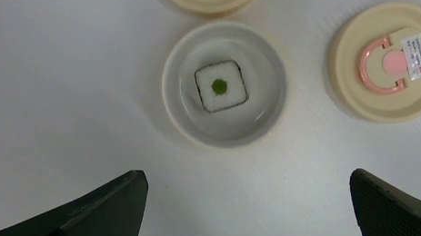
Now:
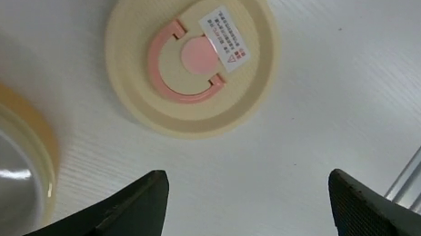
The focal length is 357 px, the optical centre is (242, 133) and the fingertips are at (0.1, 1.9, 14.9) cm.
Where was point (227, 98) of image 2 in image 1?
[404, 99]
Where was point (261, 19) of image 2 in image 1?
out of view
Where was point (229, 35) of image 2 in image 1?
[419, 55]
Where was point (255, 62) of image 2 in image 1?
out of view
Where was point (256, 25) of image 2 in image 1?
out of view
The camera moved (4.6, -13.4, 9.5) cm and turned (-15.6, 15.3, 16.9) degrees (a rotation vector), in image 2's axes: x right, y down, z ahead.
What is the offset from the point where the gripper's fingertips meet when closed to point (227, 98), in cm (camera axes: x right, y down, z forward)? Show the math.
Same point in image 1: (404, 99)
Lens distortion: small
Without the rotation = (404, 99) rotated by (15.6, -15.3, -16.9) degrees = (277, -30)
Disparity in y = -30 - 98 = -128 px
Pixels from centre = -30 - 133 = -163 px
Depth = (focal length · move down - pixels from centre · move ahead) / disparity = (357 · (-13.4) - (-163) · 9.5) / (-128) = (-4783.8 - (-1548.5)) / (-128) = -3235.3 / (-128) = 25.3 cm
Right of the camera = (x - centre x) · depth / focal length = (227 - 242) · 25.3 / 357 = -1.1 cm
Down from the camera = (y - centre y) · depth / focal length = (98 - 133) · 25.3 / 357 = -2.5 cm
From the fingertips = (right, down, depth) - fingertips = (-1.1, -2.5, 25.3) - (0.1, 1.9, 14.9) = (-1.2, -4.4, 10.4) cm
Is that point where the fingertips would close? no
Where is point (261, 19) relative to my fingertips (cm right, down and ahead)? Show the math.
Same point in image 1: out of view, so can't triangulate
Depth by eye ≈ 23.8 cm
Right of the camera = (x - centre x) · depth / focal length = (261 - 242) · 23.8 / 357 = 1.3 cm
Down from the camera = (y - centre y) · depth / focal length = (19 - 133) · 23.8 / 357 = -7.6 cm
From the fingertips = (right, down, depth) - fingertips = (1.3, -7.6, 23.8) - (0.1, 1.9, 14.9) = (1.2, -9.5, 8.9) cm
Is that point where the fingertips would close? no
